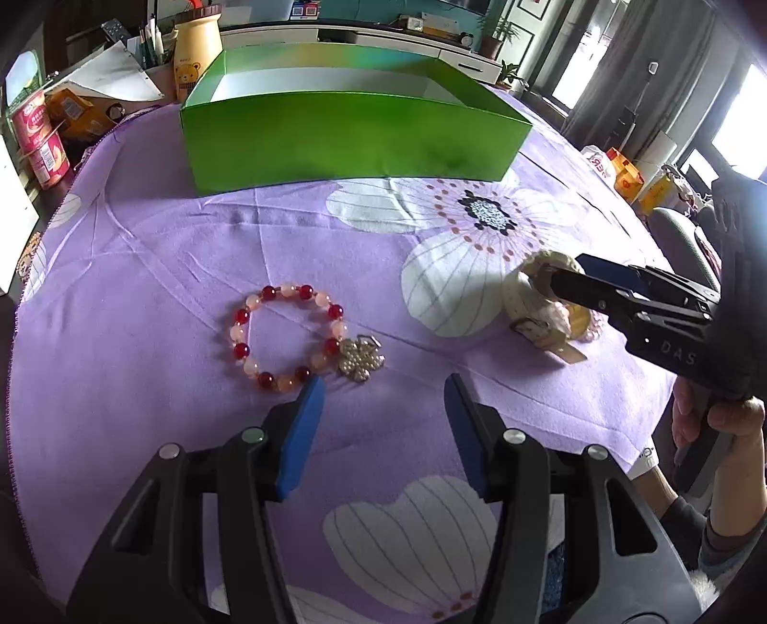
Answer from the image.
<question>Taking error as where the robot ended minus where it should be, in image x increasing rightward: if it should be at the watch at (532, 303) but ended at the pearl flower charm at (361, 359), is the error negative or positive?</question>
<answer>Negative</answer>
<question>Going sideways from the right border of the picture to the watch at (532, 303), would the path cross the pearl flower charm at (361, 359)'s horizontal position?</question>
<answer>No</answer>
